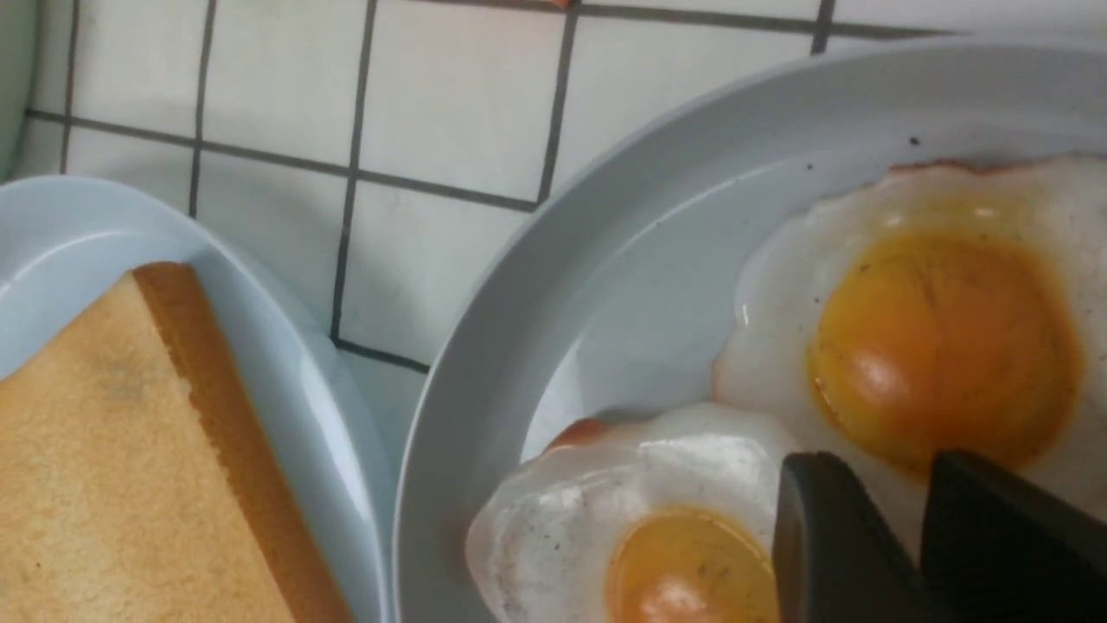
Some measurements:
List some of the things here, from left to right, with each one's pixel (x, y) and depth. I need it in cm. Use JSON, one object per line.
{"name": "light blue plate", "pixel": [64, 241], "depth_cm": 20.7}
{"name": "toasted bread slice", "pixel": [140, 478], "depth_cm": 18.6}
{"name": "gray plate", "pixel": [617, 297], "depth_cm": 15.1}
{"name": "fried egg", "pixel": [668, 517], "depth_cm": 13.8}
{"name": "fried egg", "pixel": [914, 313], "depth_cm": 12.1}

